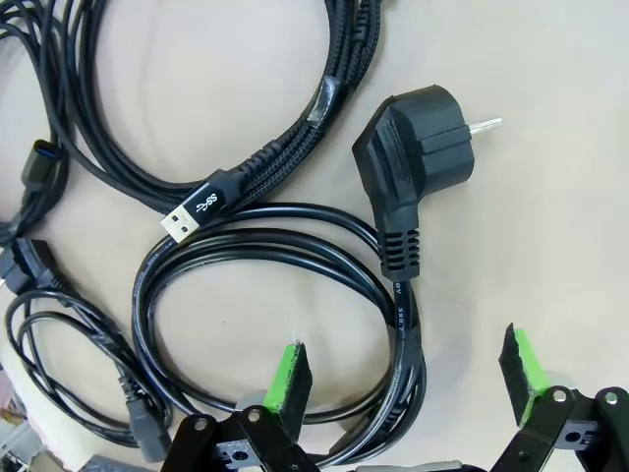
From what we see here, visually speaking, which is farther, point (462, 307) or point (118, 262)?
point (118, 262)

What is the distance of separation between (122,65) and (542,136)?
20.5 centimetres

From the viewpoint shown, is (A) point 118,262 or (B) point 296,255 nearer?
(B) point 296,255

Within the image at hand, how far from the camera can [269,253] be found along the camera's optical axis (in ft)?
0.521

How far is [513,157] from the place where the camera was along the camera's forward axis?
13.4cm

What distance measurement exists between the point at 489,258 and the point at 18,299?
283mm

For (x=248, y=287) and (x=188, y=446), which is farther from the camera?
(x=248, y=287)

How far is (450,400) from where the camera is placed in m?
0.176

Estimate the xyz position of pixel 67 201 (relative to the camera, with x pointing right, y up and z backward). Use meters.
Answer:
(-0.154, 0.025, -0.183)

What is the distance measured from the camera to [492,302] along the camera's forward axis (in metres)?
0.155

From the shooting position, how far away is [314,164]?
15.1 cm

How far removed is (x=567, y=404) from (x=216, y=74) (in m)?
0.179

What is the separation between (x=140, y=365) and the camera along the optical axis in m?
0.199

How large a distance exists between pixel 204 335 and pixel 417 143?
152 millimetres

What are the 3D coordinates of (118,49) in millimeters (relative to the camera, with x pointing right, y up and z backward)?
(-104, 101, -148)

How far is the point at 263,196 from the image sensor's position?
0.159m

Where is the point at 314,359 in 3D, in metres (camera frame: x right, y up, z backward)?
(0.000, -0.062, -0.182)

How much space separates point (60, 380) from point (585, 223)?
0.400m

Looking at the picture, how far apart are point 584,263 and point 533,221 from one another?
3.9cm

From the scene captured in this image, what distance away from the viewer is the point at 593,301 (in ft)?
0.472

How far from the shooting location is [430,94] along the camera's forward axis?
10.8 cm
